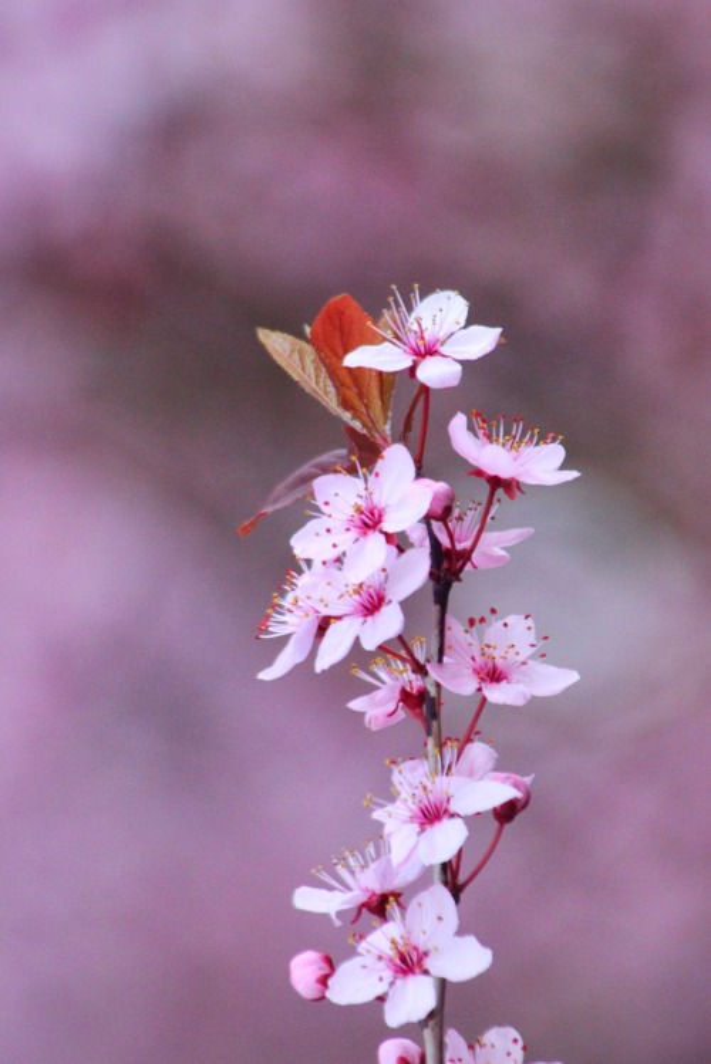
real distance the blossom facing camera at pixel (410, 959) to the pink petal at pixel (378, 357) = 8.9 cm.
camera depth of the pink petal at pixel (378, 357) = 25.2 cm.
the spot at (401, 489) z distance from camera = 24.6 cm.
